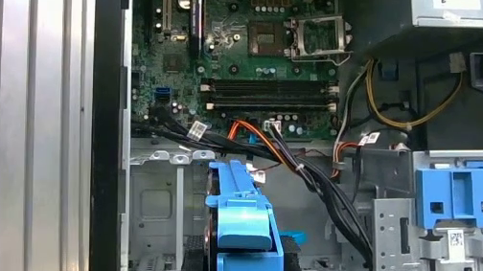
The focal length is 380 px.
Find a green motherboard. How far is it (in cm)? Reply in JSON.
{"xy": [217, 60], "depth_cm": 44.3}
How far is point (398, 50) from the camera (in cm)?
40.7
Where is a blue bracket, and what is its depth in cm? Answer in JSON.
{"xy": [476, 193], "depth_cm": 29.4}
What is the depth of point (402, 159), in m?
0.320
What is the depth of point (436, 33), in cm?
33.7
